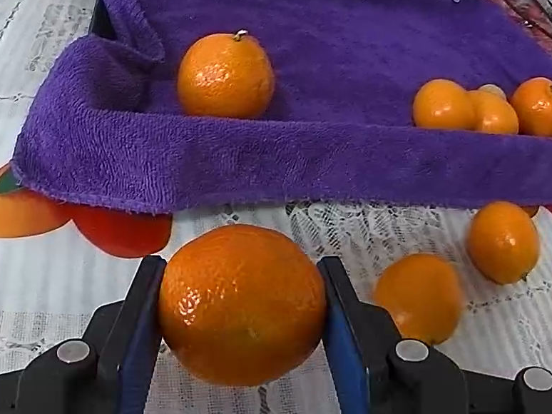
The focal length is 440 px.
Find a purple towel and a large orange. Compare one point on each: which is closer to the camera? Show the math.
Purple towel: pixel (320, 61), depth: about 25.3 cm
Large orange: pixel (242, 303), depth: about 8.9 cm
Compare the depths: 8.9 < 25.3
Answer: large orange
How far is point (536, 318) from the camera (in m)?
0.154
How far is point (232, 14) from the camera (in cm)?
27.9
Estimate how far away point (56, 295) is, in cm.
13.2
